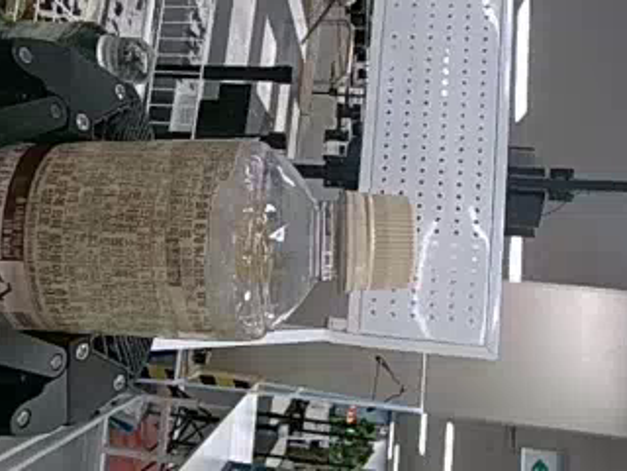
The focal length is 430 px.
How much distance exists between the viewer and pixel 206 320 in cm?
10.8

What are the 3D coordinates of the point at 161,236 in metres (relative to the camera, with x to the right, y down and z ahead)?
(-0.037, 0.000, 0.102)

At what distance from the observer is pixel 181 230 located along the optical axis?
10.2cm

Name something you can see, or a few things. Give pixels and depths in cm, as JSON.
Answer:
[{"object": "beige-capped bottle", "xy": [136, 236], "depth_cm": 10.3}]

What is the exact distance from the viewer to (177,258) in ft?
0.334

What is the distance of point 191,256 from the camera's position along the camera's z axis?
0.333 feet

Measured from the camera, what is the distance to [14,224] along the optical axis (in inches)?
4.14

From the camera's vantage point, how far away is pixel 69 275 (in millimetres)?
105

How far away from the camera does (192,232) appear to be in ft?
0.333

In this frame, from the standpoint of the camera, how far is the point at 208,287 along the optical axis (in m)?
0.103
